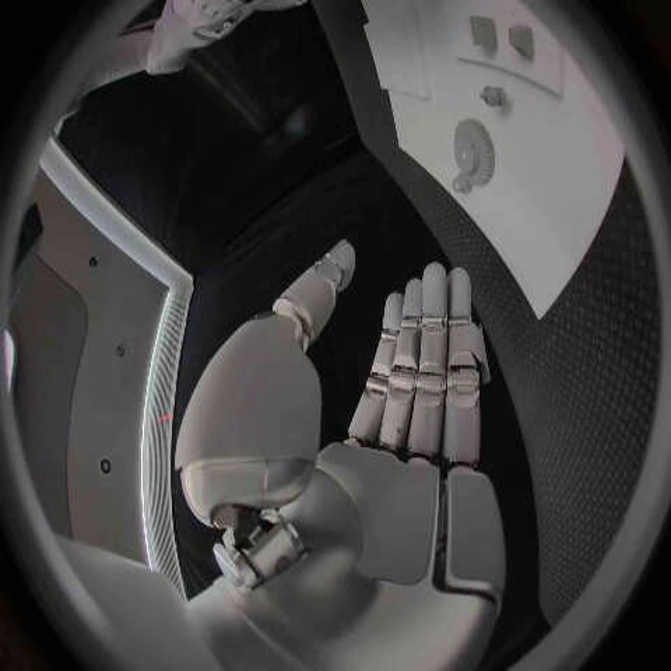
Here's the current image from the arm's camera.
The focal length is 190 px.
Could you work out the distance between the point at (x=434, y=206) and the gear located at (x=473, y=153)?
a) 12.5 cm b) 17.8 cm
b) 17.8 cm
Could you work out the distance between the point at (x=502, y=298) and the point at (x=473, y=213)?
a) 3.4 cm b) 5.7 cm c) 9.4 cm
c) 9.4 cm
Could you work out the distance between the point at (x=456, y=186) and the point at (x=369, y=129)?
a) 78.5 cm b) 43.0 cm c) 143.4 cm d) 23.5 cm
b) 43.0 cm
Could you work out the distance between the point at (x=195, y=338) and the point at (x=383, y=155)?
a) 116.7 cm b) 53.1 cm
a) 116.7 cm
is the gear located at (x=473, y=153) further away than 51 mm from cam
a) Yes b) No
a) Yes
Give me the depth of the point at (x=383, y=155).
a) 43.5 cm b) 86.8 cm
a) 43.5 cm
